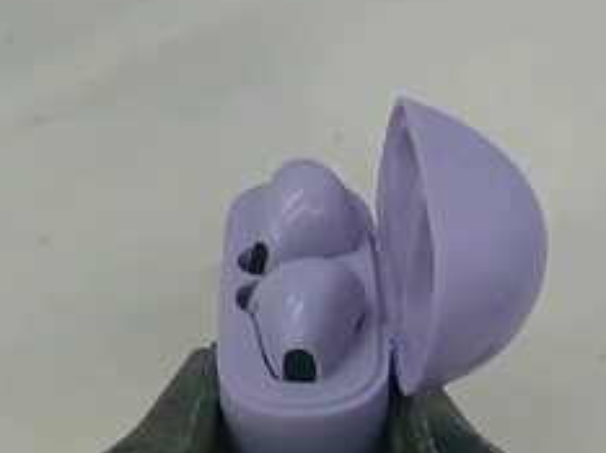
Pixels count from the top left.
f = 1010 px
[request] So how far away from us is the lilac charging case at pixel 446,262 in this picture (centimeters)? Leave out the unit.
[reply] 10.7
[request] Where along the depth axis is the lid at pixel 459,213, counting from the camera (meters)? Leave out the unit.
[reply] 0.111
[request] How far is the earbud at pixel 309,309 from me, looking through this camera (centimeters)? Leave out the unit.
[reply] 11.4
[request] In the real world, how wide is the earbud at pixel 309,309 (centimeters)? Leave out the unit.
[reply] 1.3
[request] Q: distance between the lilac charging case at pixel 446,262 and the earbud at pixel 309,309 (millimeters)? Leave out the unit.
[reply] 17
